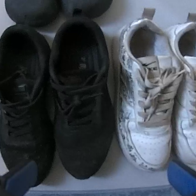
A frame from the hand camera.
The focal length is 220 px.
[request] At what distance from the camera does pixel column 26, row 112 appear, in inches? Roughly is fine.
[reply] I'd estimate 12 in.
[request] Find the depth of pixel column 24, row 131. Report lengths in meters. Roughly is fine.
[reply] 0.32 m from the camera.
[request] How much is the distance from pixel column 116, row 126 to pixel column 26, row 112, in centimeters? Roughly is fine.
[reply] Estimated: 17 cm.
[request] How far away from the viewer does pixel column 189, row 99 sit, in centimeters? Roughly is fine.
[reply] I'd say 35 cm.
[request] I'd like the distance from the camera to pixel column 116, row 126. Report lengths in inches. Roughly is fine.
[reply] About 16 in.
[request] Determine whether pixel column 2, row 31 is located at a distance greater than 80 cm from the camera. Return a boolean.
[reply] False
